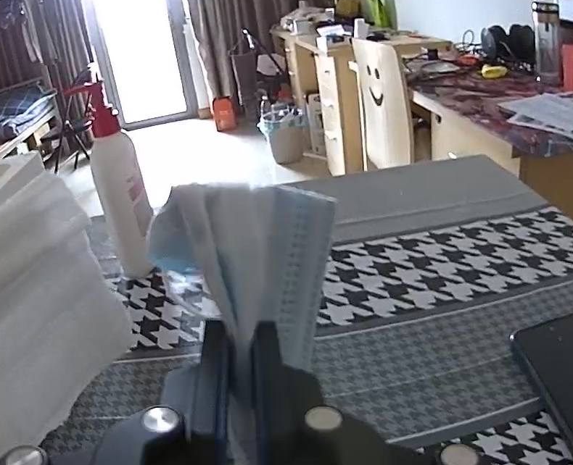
From the lens, the point at (19, 330) is about 0.15 metres away.
Between the point at (321, 169) and the point at (374, 128), the object deeper in the scene is the point at (321, 169).
From where the picture was taken, the point at (117, 11) is about 3.32 metres away.
The point at (202, 91) lies at roughly 3.76 metres from the camera.
